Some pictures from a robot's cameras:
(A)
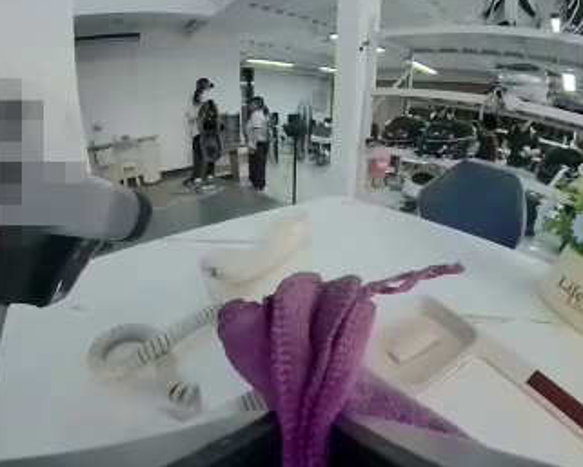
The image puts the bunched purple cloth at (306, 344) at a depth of 9 centimeters.
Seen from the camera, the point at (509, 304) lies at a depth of 26 centimeters.
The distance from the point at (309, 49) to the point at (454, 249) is 541 centimeters.
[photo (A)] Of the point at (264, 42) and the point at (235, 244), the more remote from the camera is the point at (264, 42).
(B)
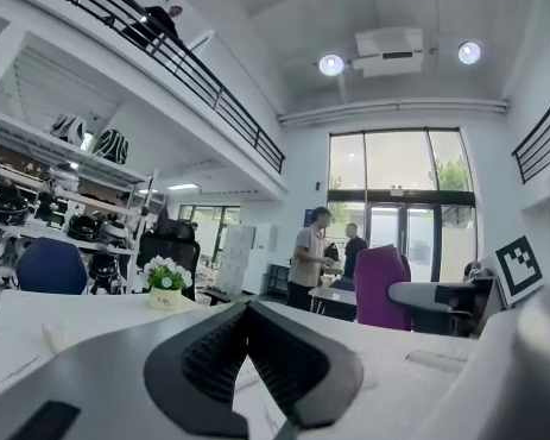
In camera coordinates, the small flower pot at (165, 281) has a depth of 53 centimeters.
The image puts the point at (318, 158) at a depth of 441 centimeters.
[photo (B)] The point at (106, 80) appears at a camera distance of 100 centimeters.
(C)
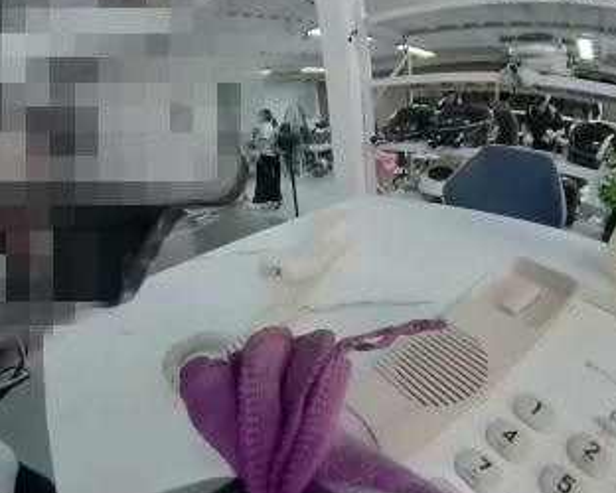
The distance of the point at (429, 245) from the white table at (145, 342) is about 37 centimeters.
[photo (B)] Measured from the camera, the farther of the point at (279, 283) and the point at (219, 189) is the point at (219, 189).
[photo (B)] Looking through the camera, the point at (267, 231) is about 417 centimeters away.
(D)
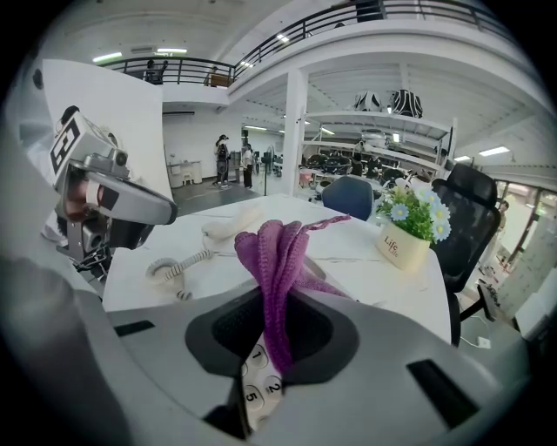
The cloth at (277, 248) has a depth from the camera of 10 centimeters.
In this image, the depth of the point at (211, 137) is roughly 369 centimeters.
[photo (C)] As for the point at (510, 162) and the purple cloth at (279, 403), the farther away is the point at (510, 162).
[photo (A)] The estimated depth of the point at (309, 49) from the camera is 463 centimeters.
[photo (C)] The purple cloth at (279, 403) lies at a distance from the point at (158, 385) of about 16 centimeters.
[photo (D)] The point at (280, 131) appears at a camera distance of 472 centimeters.
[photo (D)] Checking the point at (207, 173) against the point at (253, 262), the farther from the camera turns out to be the point at (207, 173).
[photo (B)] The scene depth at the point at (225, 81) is 282 centimeters.
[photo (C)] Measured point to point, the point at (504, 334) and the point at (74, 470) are 28 centimeters apart.
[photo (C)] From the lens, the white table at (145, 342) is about 26 centimeters away.
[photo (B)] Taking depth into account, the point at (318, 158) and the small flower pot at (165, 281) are 452 centimeters apart.
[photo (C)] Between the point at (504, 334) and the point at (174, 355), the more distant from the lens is the point at (174, 355).
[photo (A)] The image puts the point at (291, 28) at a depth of 425 centimeters.
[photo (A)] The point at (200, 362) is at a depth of 20 centimeters.
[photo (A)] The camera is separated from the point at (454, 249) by 41 centimeters.
